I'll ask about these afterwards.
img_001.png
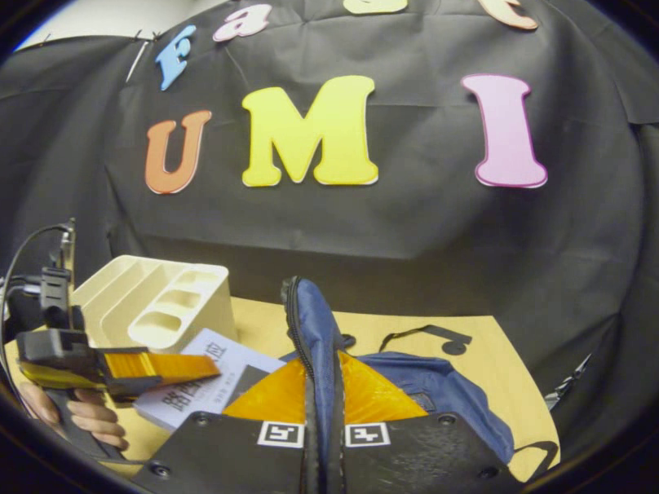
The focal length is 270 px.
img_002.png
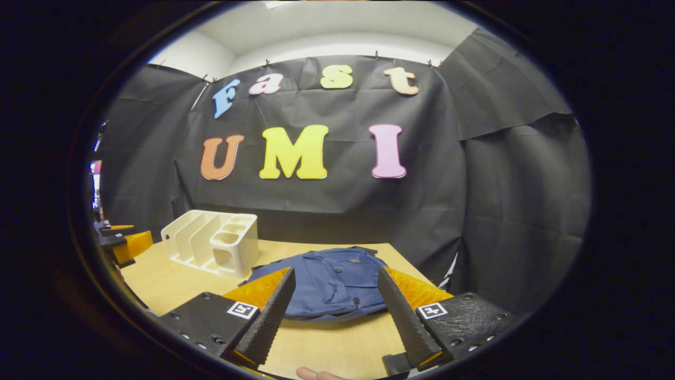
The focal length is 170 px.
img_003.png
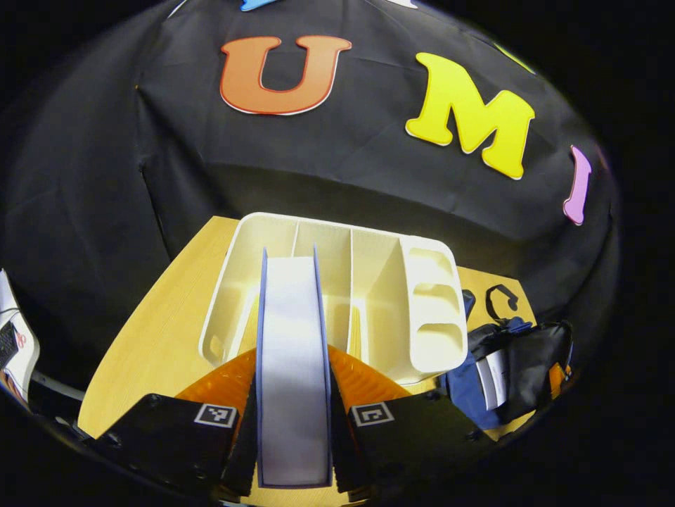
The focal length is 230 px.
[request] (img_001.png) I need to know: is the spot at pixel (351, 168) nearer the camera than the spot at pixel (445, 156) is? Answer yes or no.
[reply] No
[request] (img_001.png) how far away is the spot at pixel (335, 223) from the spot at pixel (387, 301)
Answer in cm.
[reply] 24.7
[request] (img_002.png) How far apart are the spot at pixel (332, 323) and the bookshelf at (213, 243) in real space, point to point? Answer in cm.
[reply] 38.2
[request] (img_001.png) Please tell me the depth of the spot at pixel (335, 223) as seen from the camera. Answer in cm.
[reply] 60.5
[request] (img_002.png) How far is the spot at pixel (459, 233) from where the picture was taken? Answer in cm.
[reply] 69.1
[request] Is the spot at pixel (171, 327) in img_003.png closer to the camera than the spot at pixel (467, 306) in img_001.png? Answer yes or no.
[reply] Yes
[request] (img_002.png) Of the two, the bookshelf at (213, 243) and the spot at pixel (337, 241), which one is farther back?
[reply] spot at pixel (337, 241)
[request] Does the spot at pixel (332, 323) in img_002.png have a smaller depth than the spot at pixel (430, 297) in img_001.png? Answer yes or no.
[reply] Yes
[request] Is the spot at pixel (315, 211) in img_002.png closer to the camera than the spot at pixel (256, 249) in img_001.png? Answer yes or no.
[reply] No
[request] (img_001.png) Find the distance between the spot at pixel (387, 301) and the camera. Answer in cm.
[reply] 63.2
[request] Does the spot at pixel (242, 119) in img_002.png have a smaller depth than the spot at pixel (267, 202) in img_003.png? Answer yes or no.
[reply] No
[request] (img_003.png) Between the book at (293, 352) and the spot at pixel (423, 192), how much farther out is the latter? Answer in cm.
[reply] 37.6
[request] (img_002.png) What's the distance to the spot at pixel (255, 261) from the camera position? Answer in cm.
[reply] 57.0
